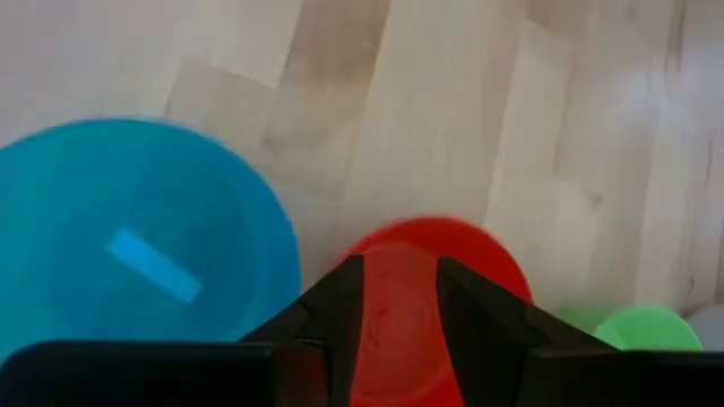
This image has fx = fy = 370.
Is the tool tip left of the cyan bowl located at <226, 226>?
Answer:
no
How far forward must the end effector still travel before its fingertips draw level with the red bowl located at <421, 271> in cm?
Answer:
about 9.1 cm
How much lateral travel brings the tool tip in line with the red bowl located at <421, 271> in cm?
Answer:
right 2.2 cm
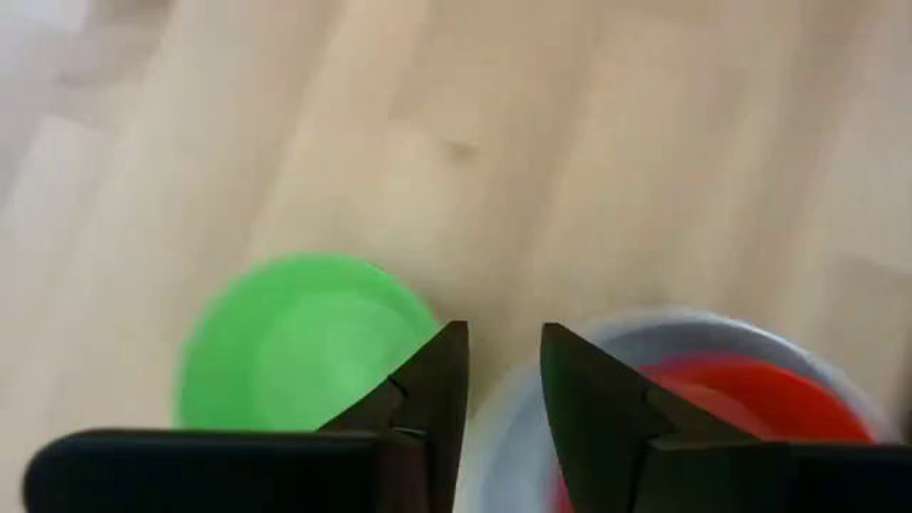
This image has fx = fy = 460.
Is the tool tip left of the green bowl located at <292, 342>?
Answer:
no
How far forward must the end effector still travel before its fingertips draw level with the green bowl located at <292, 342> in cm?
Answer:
about 11.4 cm
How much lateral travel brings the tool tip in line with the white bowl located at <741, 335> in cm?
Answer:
right 11.5 cm
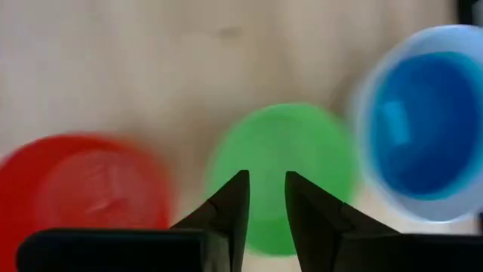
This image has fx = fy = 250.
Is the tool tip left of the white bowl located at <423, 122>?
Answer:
yes
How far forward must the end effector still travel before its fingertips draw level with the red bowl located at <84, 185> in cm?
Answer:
about 7.7 cm
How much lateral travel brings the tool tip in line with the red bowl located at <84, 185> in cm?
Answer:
left 14.1 cm
